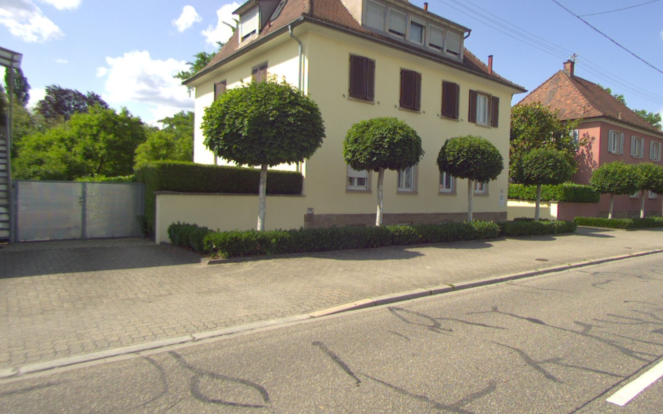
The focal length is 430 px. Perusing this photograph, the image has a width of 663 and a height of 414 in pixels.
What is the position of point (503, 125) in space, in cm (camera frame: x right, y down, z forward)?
(834, -380, 2061)

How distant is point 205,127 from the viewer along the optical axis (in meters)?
10.1

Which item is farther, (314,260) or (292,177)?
(292,177)

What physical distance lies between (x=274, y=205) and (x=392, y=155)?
400 cm

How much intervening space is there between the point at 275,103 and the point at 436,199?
10.3 m

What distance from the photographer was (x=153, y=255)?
9.59 metres

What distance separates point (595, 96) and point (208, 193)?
30.1 meters

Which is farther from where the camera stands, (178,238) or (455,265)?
(178,238)

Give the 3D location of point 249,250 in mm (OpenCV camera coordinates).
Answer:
(-1759, 916, 9492)

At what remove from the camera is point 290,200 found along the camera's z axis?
13.8m

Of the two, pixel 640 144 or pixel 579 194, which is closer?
pixel 579 194

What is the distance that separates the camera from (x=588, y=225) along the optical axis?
23185 mm

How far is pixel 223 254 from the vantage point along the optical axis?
9.09 m

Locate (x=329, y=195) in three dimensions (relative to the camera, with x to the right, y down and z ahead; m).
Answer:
(-0.04, -0.39, 14.74)

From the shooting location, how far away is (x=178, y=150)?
2260 cm

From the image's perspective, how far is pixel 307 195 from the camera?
14.2 m

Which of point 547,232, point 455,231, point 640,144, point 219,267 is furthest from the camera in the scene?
point 640,144

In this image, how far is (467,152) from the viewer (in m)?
14.7

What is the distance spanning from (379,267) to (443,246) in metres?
4.31

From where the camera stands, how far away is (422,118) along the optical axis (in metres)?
17.2

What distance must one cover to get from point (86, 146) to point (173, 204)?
19.9m

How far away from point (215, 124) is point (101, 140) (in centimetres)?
2114

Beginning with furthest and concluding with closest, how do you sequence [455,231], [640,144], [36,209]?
1. [640,144]
2. [455,231]
3. [36,209]
